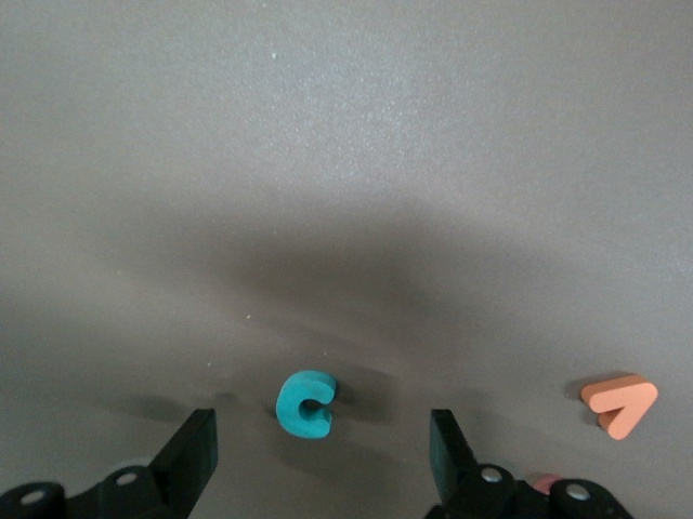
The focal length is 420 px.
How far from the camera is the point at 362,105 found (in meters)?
0.145

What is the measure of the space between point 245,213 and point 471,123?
8.6 centimetres

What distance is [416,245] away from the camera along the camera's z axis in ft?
0.507

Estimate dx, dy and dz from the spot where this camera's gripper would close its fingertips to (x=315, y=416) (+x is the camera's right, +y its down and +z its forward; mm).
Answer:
(-3, -3, -1)

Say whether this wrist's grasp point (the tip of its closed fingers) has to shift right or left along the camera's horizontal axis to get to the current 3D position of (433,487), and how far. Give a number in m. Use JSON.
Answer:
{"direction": "right", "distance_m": 0.046}

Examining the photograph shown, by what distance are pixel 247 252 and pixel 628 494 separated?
18.7 centimetres

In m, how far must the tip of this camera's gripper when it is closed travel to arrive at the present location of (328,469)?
0.025

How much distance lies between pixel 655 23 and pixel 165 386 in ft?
0.721

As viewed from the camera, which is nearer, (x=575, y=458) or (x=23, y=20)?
(x=23, y=20)

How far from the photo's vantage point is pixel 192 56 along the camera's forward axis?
0.142m

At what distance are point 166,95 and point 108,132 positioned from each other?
0.025 metres

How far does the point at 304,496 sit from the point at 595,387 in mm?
126

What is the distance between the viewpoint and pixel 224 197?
151 millimetres

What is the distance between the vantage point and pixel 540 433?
0.170 meters

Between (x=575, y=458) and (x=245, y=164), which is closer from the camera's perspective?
(x=245, y=164)

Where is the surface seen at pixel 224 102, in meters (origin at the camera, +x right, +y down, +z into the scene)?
(-0.043, -0.056, 0.145)

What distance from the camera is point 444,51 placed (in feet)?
0.464

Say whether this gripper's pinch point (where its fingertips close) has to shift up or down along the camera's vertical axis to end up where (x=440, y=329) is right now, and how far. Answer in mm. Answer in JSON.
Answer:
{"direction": "up", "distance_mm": 37}

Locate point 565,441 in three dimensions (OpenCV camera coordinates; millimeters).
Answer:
(89, 73, 171)

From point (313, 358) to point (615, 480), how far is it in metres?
0.137

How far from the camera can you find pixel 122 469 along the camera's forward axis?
0.355ft

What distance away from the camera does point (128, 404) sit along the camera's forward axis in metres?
0.167

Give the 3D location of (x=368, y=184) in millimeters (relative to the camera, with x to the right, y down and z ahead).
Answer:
(7, -29, 150)

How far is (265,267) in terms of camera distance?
0.156 m
